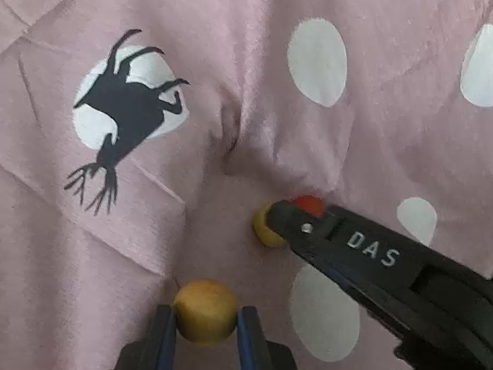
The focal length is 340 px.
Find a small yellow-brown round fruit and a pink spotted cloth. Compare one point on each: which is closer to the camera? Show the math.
Small yellow-brown round fruit: pixel (204, 305), depth ≈ 11.3 cm
Pink spotted cloth: pixel (360, 35), depth ≈ 21.6 cm
Comparison: 11.3 < 21.6
Closer: small yellow-brown round fruit
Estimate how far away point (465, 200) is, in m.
0.27
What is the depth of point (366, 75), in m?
0.24
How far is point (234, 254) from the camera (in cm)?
19.3
